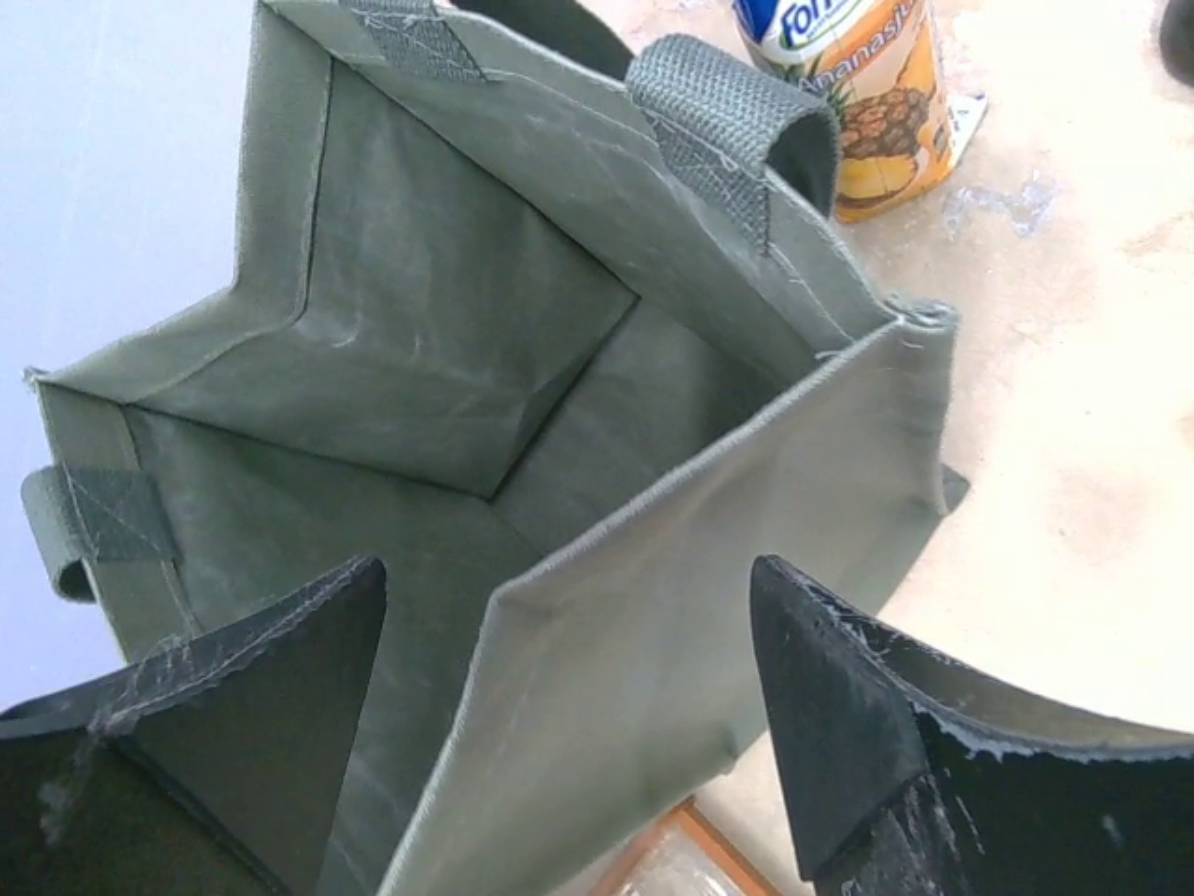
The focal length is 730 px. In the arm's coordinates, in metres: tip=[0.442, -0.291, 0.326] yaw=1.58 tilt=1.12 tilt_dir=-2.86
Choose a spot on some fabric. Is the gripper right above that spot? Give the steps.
Fabric: pixel (499, 359)
Spot straight below the gripper: (624, 581)
Error right in the picture ≈ -0.144 m
Error up in the picture ≈ 0.123 m
Picture right, in the arm's axes = (cos(yaw), sin(yaw)) = (cos(1.58), sin(1.58)) = (-0.009, 1.000)
Picture up, in the arm's axes = (-sin(yaw), cos(yaw)) = (-1.000, -0.009)
Move = error right · picture right + error up · picture up = -0.144 · (-0.009, 1.000) + 0.123 · (-1.000, -0.009) = (-0.122, -0.145) m
Goal = tip + move = (0.442, -0.291) + (-0.122, -0.145) = (0.320, -0.436) m
Length of the move = √((-0.122)² + (-0.145)²) = 0.189 m
Lined up (within 0.02 m)? 0.189 ≥ 0.02, so no
